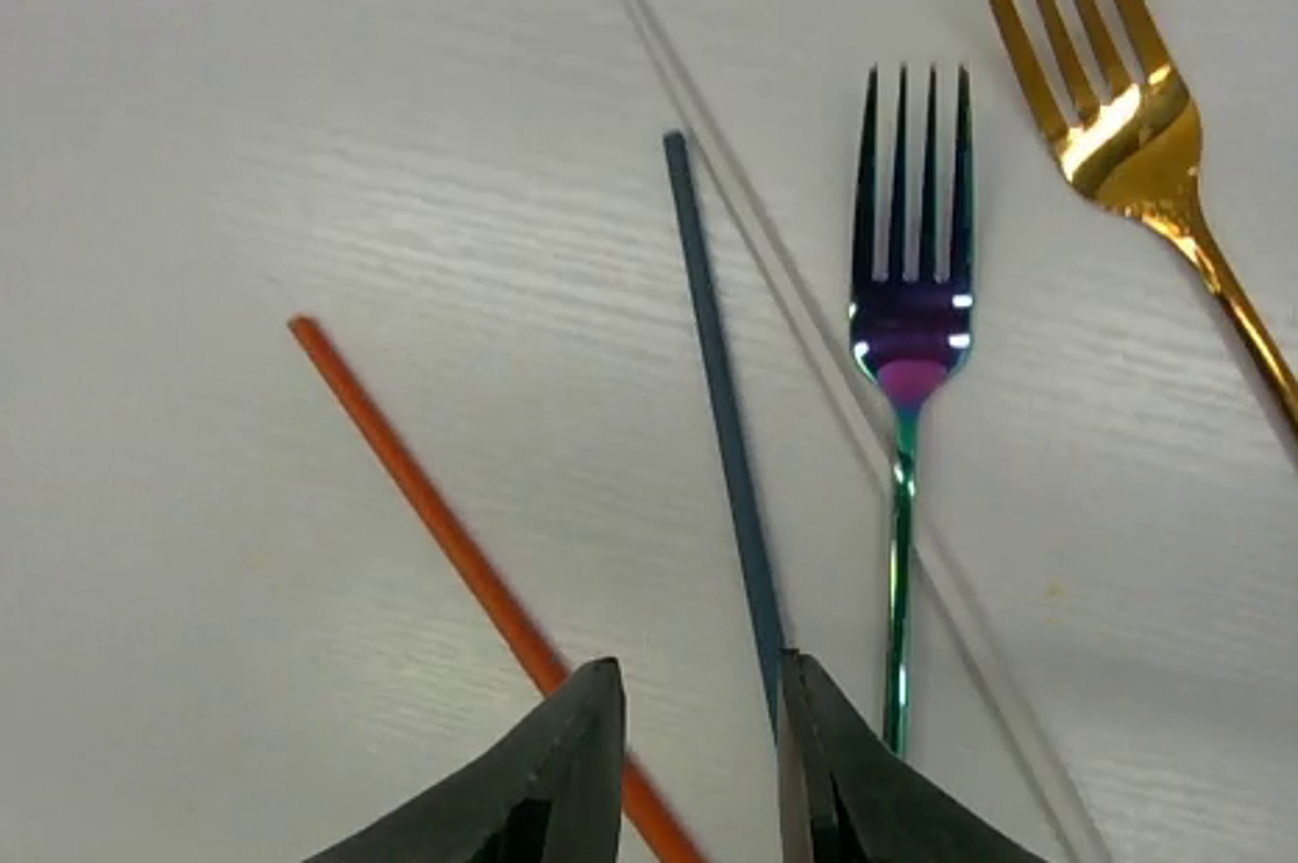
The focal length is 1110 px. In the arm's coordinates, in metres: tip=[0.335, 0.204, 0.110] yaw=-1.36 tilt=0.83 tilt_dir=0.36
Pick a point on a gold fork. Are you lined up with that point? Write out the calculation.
Gold fork: pixel (1126, 140)
Spot straight below the gripper: (775, 608)
Error right in the image: about 0.068 m
Error up in the image: about 0.090 m
Image right, in the arm's axes = (cos(yaw), sin(yaw)) = (cos(-1.36), sin(-1.36)) = (0.209, -0.978)
Image up, in the arm's axes = (-sin(yaw), cos(yaw)) = (0.978, 0.209)
Move = error right * image right + error up * image up = 0.068 * (0.209, -0.978) + 0.090 * (0.978, 0.209) = (0.102, -0.048) m
Goal = tip + move = (0.335, 0.204) + (0.102, -0.048) = (0.437, 0.156) m
Distance to move = sqrt(0.102^2 + (-0.048)^2) = 0.113 m
Lined up (within 0.02 m)? 0.113 >= 0.02, so no
